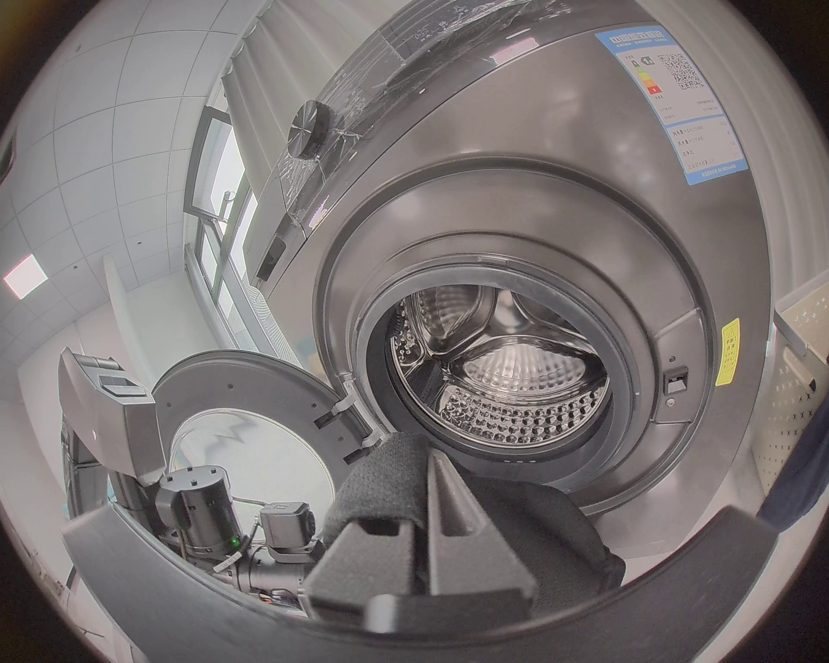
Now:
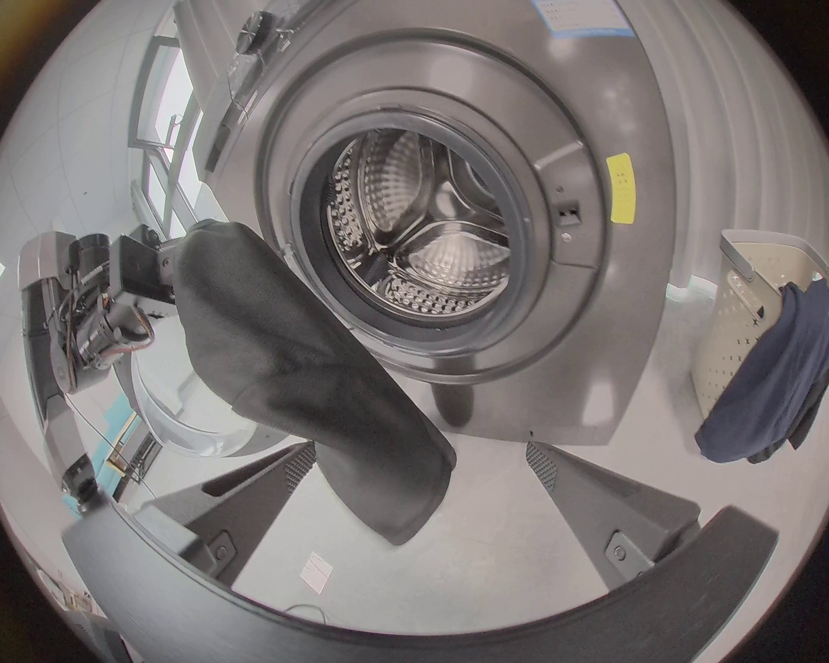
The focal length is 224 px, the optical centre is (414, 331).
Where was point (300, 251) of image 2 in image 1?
[362, 381]
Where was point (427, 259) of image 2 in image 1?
[485, 367]
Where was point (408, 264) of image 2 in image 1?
[464, 372]
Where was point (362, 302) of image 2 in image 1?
[423, 429]
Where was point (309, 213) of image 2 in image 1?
[375, 345]
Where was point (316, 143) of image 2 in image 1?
[393, 285]
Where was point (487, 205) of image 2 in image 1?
[551, 316]
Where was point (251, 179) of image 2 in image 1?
[311, 303]
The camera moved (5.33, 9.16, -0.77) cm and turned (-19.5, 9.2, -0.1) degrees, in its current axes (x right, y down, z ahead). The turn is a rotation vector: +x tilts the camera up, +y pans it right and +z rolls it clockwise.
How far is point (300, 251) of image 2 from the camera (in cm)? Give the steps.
Same point in image 1: (362, 381)
Lens distortion: too large to triangulate
Depth by eye: about 30.7 cm
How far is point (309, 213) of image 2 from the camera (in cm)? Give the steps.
Same point in image 1: (375, 345)
Lens distortion: too large to triangulate
Depth by eye: about 28.0 cm
